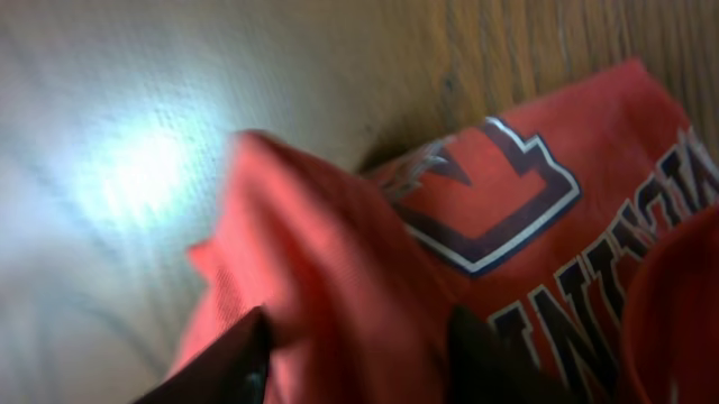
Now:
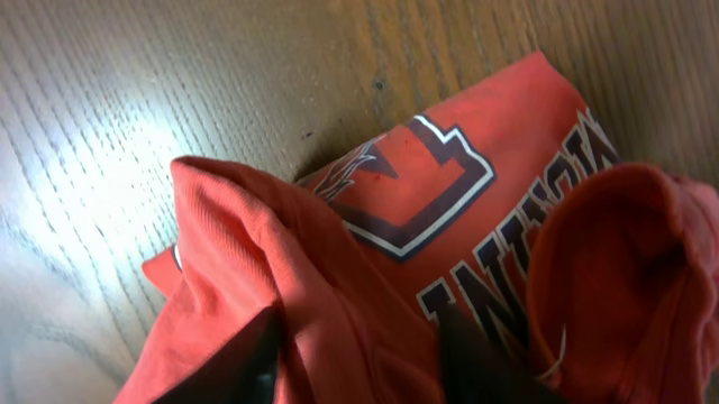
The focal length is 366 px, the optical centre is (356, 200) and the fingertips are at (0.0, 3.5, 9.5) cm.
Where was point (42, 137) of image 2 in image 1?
[103, 110]
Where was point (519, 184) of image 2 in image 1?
[608, 205]
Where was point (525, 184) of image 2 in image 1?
[614, 206]
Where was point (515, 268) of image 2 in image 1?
[600, 300]
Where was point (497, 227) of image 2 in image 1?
[583, 251]
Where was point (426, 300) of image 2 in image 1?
[499, 324]
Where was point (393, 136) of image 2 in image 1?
[466, 139]
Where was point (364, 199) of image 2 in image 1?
[433, 205]
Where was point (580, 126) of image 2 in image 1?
[680, 146]
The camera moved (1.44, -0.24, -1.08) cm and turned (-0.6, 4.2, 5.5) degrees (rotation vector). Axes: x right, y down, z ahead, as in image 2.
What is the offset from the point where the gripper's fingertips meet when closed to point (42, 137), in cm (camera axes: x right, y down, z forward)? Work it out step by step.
Match in image 1: (103, 110)
Lens distortion: small, but there's too little parallax to triangulate reliably
Depth ≈ 17.8 cm
Right of the camera ≈ -15.5 cm
Down from the camera ≈ -3.1 cm
From the fingertips = (right, down, depth) - fingertips = (-15.5, -3.1, 17.8) - (0.0, 3.5, 9.5) = (-15.5, -6.6, 8.3) cm
Between the fingers? no
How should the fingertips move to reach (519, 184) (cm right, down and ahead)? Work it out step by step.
Match in image 1: (608, 205)
Lens distortion: small
Without the rotation = (608, 205) rotated by (0.6, -4.2, -5.5) degrees = (570, 179)
Shift in x = 570 - 519 = 51 px
Pixels from centre = 570 - 356 = 214 px
Depth = (focal length × move right - pixels from centre × move ahead) / shift = (366 × 1.44 - 214 × (-1.08)) / 51 = (527.04 - (-231.12)) / 51 = 758.16 / 51 = 14.9 cm
Right of the camera = (x - centre x) × depth / focal length = (519 - 356) × 14.9 / 366 = 6.6 cm
Down from the camera = (y - centre y) × depth / focal length = (184 - 200) × 14.9 / 366 = -0.7 cm
From the fingertips = (right, down, depth) - fingertips = (6.6, -0.7, 14.9) - (0.0, 3.5, 9.5) = (6.6, -4.2, 5.4) cm
Between the fingers? no
